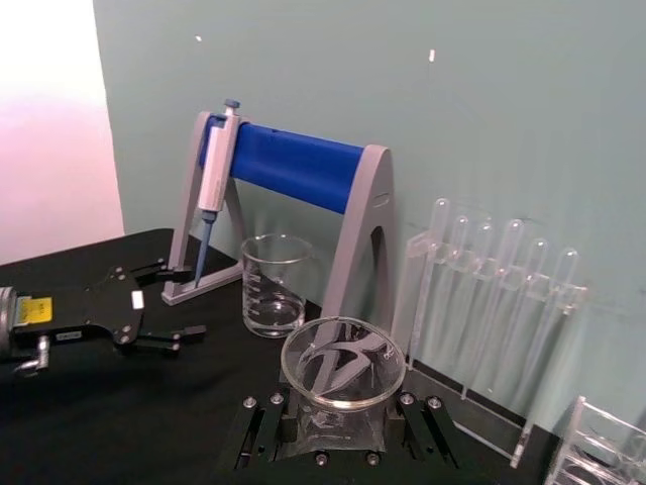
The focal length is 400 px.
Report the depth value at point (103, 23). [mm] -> ~846 millimetres
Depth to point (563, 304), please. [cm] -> ~32.5 centimetres
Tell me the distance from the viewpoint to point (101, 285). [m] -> ~0.362 metres
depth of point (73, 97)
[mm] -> ~878 millimetres
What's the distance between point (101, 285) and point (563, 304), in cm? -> ~40.3 centimetres
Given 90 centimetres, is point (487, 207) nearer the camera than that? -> yes
